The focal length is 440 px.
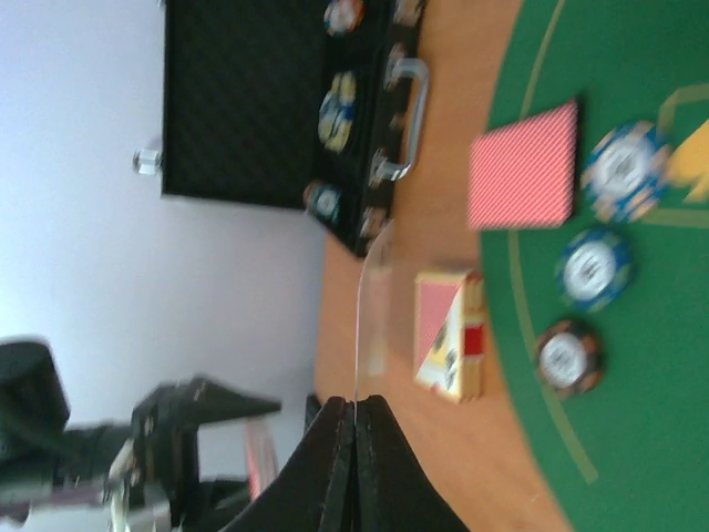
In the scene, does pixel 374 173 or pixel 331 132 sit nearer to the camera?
pixel 374 173

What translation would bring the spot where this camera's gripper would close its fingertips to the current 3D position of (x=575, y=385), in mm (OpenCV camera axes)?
(118, 31, 137)

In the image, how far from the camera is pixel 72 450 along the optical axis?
304 millimetres

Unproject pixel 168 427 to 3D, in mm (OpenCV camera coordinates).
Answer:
(-132, 114, 304)

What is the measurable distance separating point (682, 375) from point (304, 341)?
2.026 ft

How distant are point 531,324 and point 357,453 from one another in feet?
0.777

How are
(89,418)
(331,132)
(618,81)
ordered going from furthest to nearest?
1. (89,418)
2. (331,132)
3. (618,81)

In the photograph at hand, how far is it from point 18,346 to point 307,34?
48.7 cm

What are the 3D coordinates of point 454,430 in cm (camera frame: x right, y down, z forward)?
(8.1, 13.5, 35.3)

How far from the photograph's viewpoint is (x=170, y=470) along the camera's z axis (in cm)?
30.2

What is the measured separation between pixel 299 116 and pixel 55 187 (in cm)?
34.3

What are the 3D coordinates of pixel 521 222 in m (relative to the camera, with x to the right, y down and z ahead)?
(0.104, -0.027, 0.271)

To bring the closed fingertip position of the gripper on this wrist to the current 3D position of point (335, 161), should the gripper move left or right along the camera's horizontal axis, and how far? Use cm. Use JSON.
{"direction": "left", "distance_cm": 2.7}

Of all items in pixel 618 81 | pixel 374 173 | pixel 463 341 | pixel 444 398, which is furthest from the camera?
pixel 374 173

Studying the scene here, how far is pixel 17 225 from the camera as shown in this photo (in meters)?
0.575

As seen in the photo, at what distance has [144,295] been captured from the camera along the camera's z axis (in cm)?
65.0

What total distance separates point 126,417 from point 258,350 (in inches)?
8.98

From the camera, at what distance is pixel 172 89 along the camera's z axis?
22.44 inches

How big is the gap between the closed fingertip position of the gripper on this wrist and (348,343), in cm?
48.8

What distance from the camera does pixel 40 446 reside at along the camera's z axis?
0.975ft

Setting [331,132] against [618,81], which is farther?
[331,132]

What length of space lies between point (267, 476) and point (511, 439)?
6.58 inches

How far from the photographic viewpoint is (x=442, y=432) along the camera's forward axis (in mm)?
370

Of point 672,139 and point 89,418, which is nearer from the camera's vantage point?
point 672,139

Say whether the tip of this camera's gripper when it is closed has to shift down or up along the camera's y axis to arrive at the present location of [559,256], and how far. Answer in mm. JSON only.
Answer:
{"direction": "up", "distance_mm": 39}

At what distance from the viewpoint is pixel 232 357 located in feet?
2.359

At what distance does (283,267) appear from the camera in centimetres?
71.1
